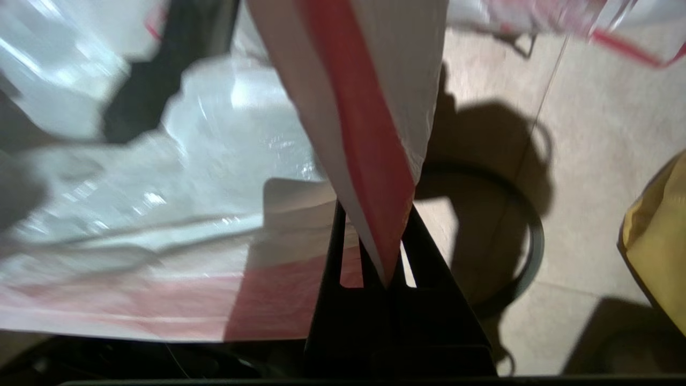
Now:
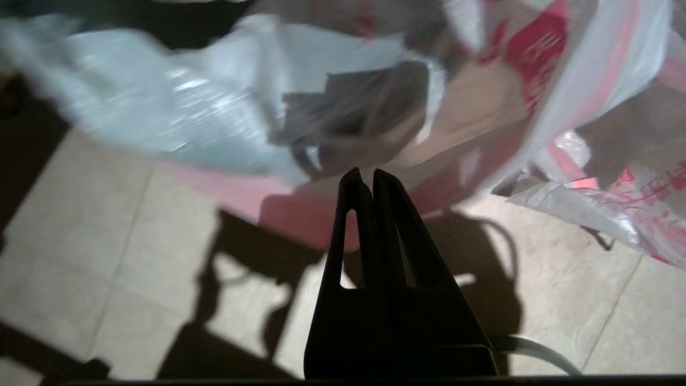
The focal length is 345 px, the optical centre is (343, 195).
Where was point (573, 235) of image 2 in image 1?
[487, 51]
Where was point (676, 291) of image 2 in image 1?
[596, 86]
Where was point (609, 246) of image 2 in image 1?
[527, 54]
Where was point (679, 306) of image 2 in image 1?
[601, 101]
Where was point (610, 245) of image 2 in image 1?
[529, 53]
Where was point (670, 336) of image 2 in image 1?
[594, 132]
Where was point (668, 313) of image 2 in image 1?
[590, 110]
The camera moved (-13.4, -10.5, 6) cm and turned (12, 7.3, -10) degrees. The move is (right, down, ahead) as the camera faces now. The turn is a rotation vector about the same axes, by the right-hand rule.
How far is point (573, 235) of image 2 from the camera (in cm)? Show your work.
In image 1: (487, 51)
Lens distortion: small
Without the rotation = (487, 51) rotated by (-12, -7.3, 10) degrees = (446, 155)
Shift in x = 446 − 573 = -127 px
Pixels from centre = 446 − 343 = 103 px
Depth = (focal length × move right − pixels from centre × move ahead) ÷ shift = (345 × (-13.4) − 103 × 6) ÷ (-127) = (-4623 − 618) ÷ (-127) = -5241 ÷ (-127) = 41.3 cm
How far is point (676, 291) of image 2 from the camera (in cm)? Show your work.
In image 1: (596, 86)
Lens distortion: small
Without the rotation = (596, 86) rotated by (-12, -7.3, 10) degrees = (535, 203)
Shift in x = 535 − 676 = -141 px
Pixels from centre = 535 − 343 = 192 px
Depth = (focal length × move right − pixels from centre × move ahead) ÷ shift = (345 × (-13.4) − 192 × 6) ÷ (-141) = (-4623 − 1152) ÷ (-141) = -5775 ÷ (-141) = 41.0 cm
